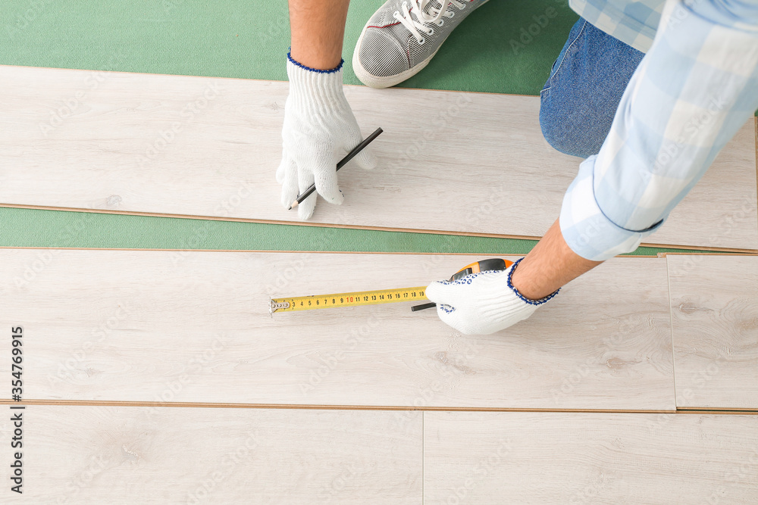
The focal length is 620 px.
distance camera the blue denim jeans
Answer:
74.6 centimeters
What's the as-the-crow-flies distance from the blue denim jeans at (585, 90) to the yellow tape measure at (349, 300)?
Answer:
38.1 centimeters
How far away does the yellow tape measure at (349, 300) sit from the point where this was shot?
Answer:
75.5 centimeters
